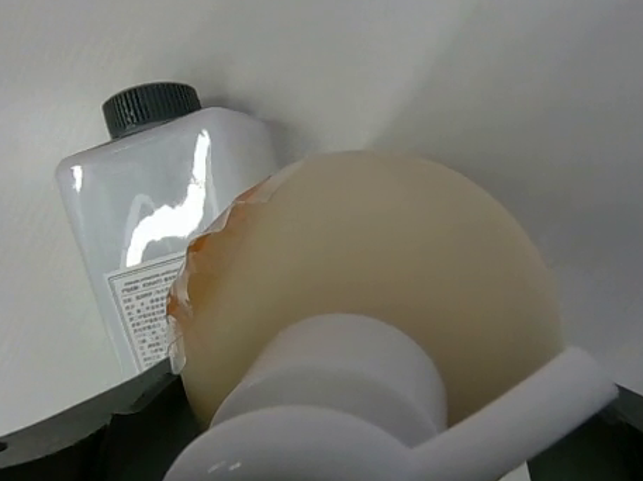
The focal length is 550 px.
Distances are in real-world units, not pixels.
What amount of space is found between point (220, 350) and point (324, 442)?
4.8 cm

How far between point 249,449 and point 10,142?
0.262 meters

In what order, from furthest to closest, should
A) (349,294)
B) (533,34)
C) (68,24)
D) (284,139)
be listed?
(68,24), (284,139), (533,34), (349,294)

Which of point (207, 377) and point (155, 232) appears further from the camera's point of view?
point (155, 232)

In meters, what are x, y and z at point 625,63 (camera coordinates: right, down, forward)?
(0.113, -0.066, 0.198)

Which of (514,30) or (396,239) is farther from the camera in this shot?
(514,30)

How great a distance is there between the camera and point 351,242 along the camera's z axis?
0.100 metres

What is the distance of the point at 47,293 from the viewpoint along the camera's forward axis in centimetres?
28.0

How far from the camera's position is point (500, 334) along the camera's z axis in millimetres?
98

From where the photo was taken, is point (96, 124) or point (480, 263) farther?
point (96, 124)

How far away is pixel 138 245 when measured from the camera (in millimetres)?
211

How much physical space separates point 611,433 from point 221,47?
0.215 meters

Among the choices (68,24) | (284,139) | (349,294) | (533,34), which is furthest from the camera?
(68,24)

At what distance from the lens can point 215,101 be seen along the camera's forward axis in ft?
0.801

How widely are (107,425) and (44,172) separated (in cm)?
21.7

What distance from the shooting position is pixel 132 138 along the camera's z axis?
0.693 ft

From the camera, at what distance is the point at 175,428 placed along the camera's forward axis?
11.0 cm

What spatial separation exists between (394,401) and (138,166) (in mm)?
163

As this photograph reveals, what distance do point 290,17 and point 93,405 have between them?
0.593 feet

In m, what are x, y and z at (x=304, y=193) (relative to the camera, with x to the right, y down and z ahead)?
(-0.003, -0.009, 0.109)

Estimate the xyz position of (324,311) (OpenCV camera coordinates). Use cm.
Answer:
(0.1, 1.3, 9.8)

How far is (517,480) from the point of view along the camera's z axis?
0.741ft

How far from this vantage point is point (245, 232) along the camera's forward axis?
10.9 cm
